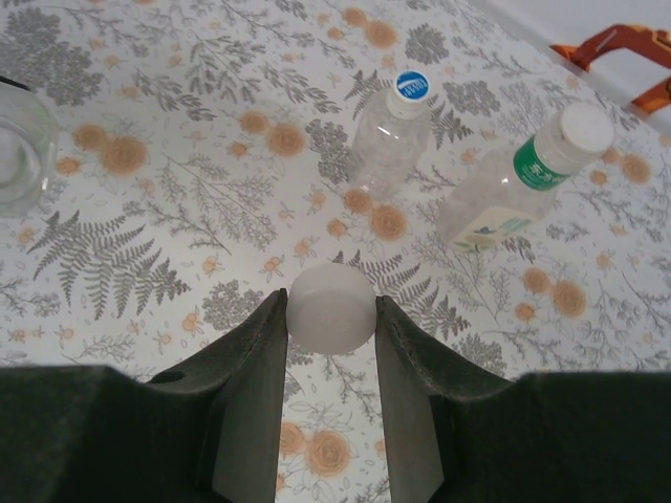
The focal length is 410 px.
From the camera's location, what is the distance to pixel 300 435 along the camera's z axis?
0.382 m

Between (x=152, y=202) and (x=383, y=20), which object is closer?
(x=152, y=202)

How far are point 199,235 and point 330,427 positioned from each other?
0.229m

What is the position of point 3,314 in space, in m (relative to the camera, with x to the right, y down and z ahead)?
(-0.310, 0.060, 0.380)

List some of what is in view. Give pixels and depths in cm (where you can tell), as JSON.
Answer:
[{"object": "green-banded bottle", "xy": [503, 189], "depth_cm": 32.3}, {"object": "white bottle cap", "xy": [332, 306], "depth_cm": 14.0}, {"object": "clear bottle", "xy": [390, 137]}]

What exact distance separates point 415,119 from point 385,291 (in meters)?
0.179

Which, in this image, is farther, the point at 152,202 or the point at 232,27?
the point at 232,27

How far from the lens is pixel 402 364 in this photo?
0.086 m

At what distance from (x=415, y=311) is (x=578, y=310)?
0.605 ft

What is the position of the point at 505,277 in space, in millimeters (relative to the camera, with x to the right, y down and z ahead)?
(184, 30, 449)

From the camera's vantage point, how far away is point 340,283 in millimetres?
139

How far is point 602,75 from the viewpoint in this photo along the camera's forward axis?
1.830 ft

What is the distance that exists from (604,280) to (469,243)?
0.598 ft

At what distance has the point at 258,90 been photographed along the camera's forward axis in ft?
1.559

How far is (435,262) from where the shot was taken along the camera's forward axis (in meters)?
0.444

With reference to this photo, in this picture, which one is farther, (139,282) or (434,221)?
(434,221)

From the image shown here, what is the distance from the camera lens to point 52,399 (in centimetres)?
3.3

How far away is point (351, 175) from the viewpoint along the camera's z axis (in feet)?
1.442
